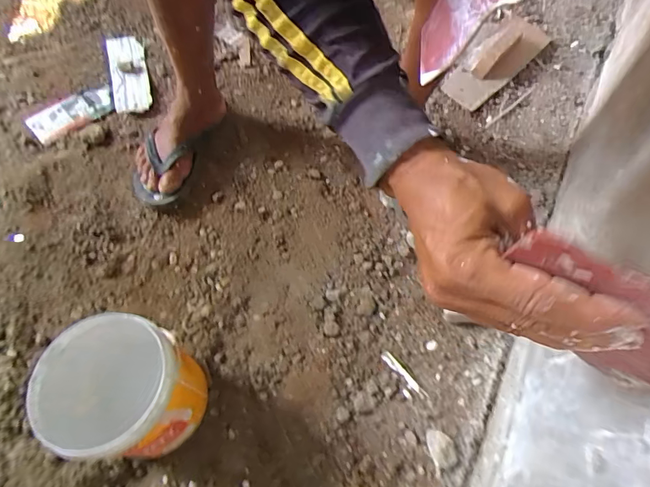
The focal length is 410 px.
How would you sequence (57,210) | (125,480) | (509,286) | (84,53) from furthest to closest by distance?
1. (84,53)
2. (57,210)
3. (125,480)
4. (509,286)

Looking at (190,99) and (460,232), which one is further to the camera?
(190,99)

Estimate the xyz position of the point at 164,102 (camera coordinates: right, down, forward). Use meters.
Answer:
(-0.336, -0.295, 0.850)

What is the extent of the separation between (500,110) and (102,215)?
80.6 cm

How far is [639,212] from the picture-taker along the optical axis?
39.5 centimetres

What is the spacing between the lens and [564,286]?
200 mm

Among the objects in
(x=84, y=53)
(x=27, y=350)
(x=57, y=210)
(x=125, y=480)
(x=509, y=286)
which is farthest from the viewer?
(x=84, y=53)

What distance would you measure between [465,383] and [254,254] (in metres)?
0.392

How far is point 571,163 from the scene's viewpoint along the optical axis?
0.719 meters

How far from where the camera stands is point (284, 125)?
0.840 m

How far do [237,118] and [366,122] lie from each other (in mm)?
615

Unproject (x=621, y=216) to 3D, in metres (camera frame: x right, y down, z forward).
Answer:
(0.314, -0.029, 0.430)

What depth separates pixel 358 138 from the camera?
29.1cm

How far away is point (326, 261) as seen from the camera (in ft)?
2.287

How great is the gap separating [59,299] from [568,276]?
70.4cm

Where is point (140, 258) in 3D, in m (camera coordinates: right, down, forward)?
(-0.314, 0.026, 0.692)

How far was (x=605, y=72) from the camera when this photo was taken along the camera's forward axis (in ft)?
2.595

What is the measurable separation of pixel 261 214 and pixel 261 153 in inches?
5.37

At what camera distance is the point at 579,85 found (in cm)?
88.7

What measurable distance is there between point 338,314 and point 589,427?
0.383 metres

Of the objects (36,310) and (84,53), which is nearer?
(36,310)

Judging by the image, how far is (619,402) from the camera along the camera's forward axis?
0.973 ft

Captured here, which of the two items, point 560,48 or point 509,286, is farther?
point 560,48
